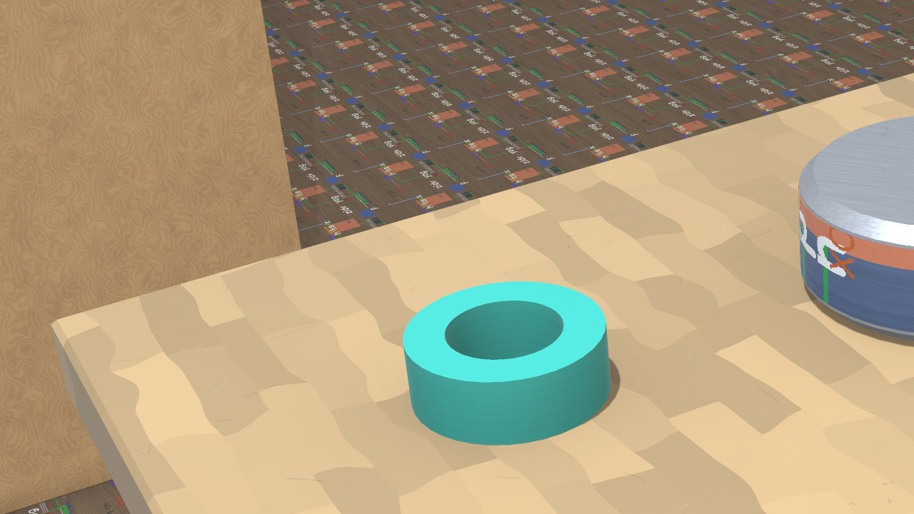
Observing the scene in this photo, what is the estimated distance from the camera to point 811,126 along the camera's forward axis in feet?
2.029

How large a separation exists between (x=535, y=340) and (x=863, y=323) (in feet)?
0.295

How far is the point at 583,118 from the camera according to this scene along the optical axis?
306.4 centimetres

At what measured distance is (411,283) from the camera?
21.44 inches

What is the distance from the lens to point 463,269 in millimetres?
549

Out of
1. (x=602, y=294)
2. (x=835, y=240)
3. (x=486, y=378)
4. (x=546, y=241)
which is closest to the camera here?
(x=486, y=378)

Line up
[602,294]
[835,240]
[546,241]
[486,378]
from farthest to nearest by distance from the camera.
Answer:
1. [546,241]
2. [602,294]
3. [835,240]
4. [486,378]

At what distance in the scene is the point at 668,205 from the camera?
0.575 m

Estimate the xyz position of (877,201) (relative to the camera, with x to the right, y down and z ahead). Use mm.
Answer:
(114, -15, 482)

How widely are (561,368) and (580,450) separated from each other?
2.2cm

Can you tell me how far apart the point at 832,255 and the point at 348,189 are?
2.435 metres

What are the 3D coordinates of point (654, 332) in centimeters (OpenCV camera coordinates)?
(5.6, 2.1, 50.2)

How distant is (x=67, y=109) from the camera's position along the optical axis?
1.987 meters

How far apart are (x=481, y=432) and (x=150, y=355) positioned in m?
0.117

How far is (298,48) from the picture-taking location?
3.543 meters

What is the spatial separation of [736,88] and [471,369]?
2718 millimetres

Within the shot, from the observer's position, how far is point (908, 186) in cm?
48.8

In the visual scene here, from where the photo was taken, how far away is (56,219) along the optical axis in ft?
6.660

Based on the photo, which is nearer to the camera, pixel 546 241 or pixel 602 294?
pixel 602 294

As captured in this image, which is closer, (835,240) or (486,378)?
(486,378)

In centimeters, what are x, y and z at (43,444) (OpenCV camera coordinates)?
(-49.7, 22.5, 213.1)

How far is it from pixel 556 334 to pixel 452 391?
0.042m
